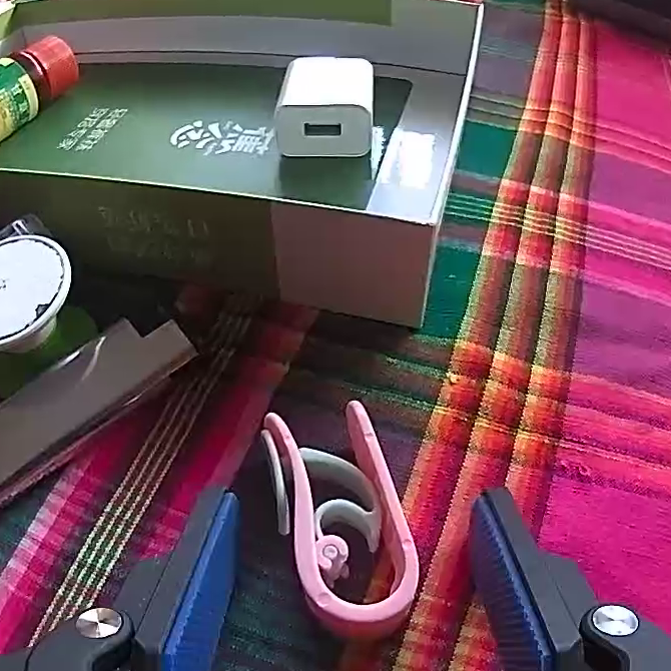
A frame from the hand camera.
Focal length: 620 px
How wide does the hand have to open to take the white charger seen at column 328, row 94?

3.2cm

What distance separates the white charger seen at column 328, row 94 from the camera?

19.4cm

